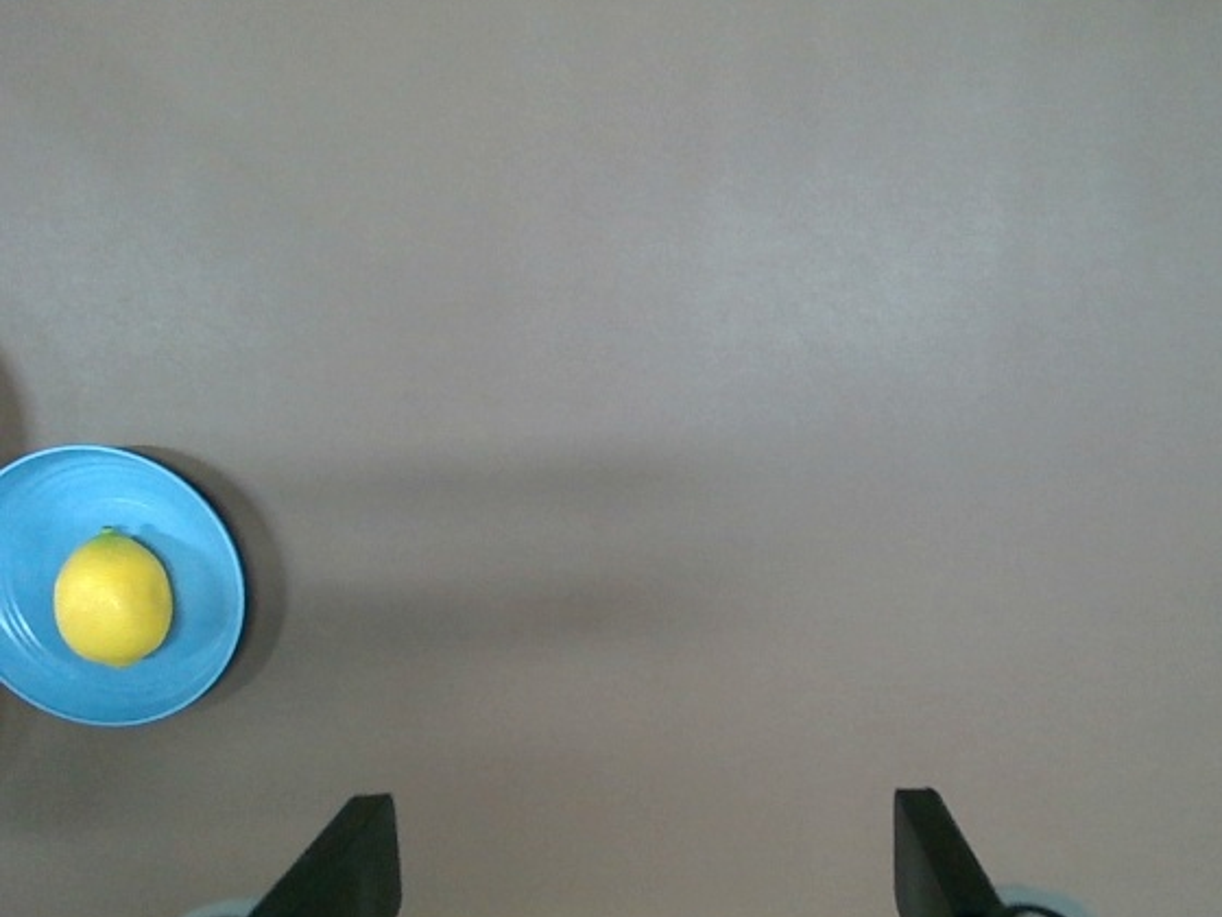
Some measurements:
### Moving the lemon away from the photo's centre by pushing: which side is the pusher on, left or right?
Right

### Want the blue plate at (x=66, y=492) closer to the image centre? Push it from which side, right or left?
Left

